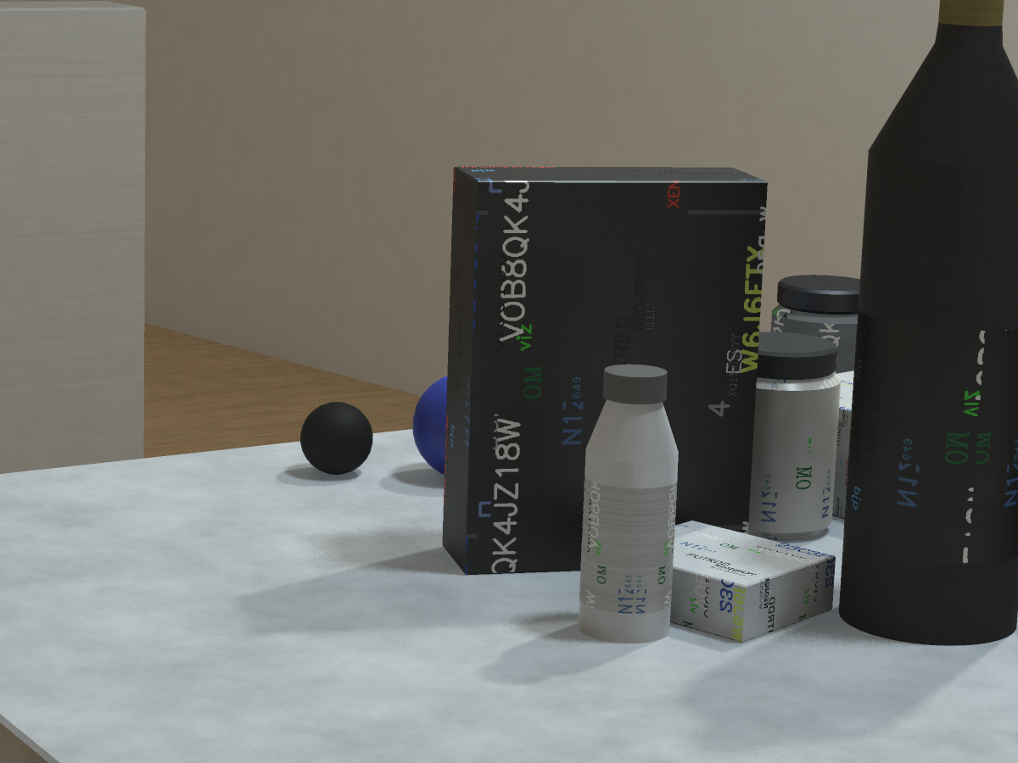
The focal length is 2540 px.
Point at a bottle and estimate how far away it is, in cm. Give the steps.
Pixel: (629, 511)
Edges: (622, 643), (636, 364)
Size in the image = √((636 - 622)² + (643 - 364)²) = 279 px
True size ≈ 13.3 cm
Distance from the camera = focal length × true size / size in the image = 2540 × 13.3 / 279 = 121.1 cm
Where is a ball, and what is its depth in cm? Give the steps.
Pixel: (336, 437)
Edges: (311, 413), (361, 463)
Size in the image = √((361 - 311)² + (463 - 413)²) = 71 px
True size ≈ 4.1 cm
Distance from the camera = focal length × true size / size in the image = 2540 × 4.1 / 71 = 146.7 cm
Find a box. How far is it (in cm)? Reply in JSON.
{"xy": [745, 582], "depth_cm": 121.5}
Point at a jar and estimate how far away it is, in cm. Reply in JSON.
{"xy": [794, 437], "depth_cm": 138.0}
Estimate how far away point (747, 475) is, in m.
1.337
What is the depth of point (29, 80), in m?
3.533
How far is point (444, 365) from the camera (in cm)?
521.3
